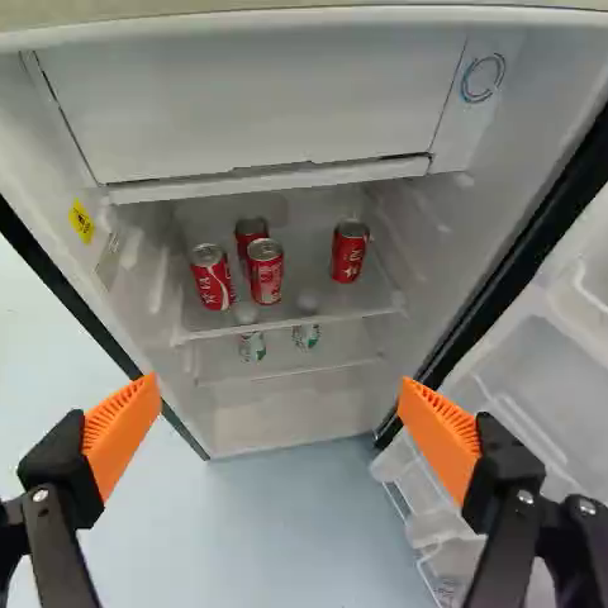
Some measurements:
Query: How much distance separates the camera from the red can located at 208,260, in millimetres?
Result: 447
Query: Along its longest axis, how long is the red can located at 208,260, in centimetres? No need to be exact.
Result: 11
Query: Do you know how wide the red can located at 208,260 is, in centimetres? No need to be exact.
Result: 5
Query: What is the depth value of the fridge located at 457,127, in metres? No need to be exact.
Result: 0.29
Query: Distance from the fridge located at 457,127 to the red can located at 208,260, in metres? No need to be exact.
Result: 0.34
